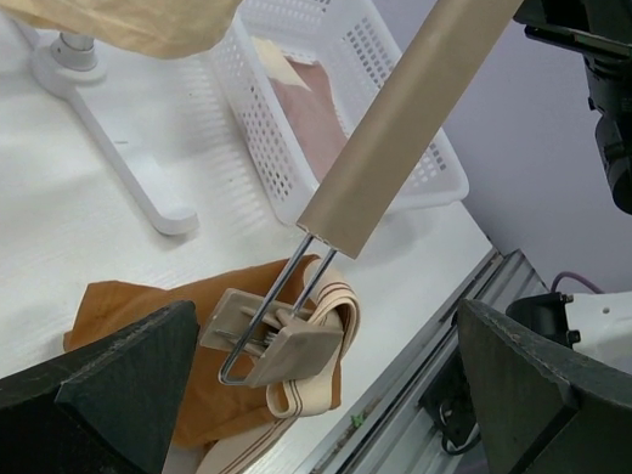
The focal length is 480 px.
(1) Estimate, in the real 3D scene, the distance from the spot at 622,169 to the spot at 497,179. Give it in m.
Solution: 0.503 metres
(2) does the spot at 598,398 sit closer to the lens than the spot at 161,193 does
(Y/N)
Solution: Y
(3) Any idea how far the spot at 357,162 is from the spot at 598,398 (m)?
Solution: 0.092 metres
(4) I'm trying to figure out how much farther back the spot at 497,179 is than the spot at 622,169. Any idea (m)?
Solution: 0.488 metres
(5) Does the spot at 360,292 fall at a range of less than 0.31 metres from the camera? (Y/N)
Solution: N
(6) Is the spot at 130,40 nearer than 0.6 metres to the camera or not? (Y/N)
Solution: Y
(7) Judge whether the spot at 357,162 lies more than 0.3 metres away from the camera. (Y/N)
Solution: N
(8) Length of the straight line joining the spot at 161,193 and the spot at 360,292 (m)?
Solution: 0.239 metres
